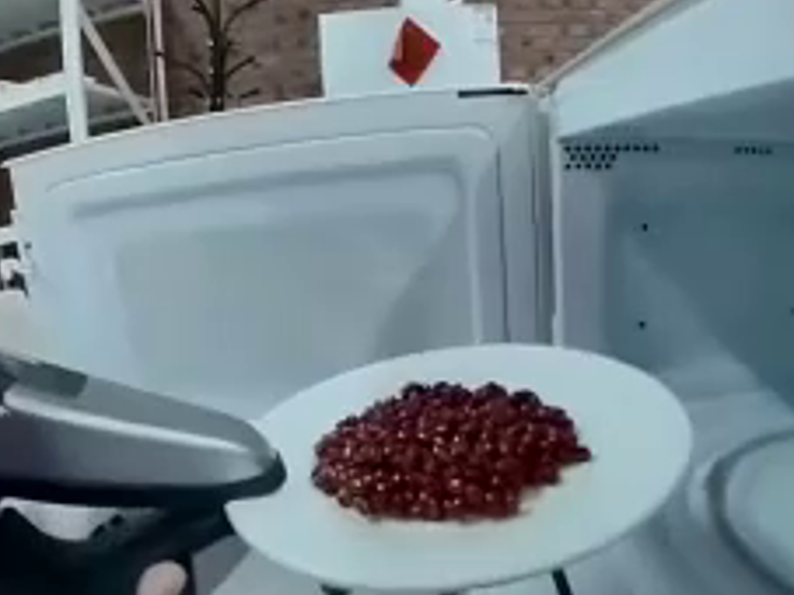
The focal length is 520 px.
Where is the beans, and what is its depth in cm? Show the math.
Position in the image: (452, 446)
Edges: (316, 453), (589, 453)
Size in the image = 589 − 316 = 273 px
Physical size ≈ 8.3 cm
Depth = focal length × physical size ÷ size in the image = 520 × 8.3 ÷ 273 = 15.8 cm
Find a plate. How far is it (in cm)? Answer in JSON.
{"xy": [585, 488], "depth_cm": 13.5}
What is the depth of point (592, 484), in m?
0.135
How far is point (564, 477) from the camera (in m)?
0.140
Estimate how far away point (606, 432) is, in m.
0.158
